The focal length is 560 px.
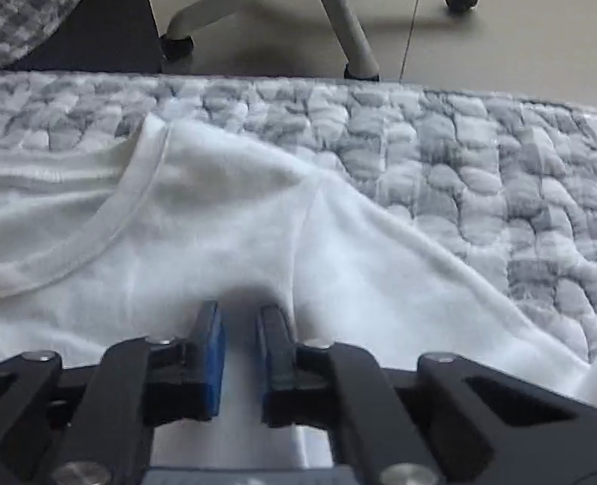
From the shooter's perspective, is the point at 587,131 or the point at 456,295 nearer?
the point at 456,295

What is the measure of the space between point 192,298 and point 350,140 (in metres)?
0.098

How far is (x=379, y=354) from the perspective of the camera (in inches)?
6.23

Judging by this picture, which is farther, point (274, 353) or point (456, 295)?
point (456, 295)

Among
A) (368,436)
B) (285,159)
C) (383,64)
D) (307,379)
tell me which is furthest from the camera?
(383,64)

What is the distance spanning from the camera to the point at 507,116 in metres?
0.238

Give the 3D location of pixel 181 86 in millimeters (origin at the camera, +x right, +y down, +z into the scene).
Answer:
(-59, -79, 273)

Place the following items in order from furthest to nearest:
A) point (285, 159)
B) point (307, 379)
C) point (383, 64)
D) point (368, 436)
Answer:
point (383, 64), point (285, 159), point (307, 379), point (368, 436)

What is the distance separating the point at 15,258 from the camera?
0.638 ft

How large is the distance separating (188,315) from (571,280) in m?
0.132

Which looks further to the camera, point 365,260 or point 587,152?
point 587,152

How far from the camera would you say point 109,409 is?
74 mm

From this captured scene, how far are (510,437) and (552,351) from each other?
0.107 meters

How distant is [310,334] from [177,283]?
1.94 inches

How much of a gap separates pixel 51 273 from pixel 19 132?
103 millimetres

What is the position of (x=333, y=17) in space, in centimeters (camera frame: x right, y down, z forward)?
(5.9, -34.7, 82.0)

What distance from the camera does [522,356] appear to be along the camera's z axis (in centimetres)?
15.9

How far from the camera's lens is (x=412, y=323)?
16.4cm

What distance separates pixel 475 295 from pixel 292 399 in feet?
0.310

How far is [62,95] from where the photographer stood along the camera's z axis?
0.273 metres

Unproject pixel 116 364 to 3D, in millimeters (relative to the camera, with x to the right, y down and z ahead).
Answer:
(-30, 21, 90)

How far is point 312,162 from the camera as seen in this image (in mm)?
224

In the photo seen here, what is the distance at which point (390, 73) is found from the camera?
34.55 inches
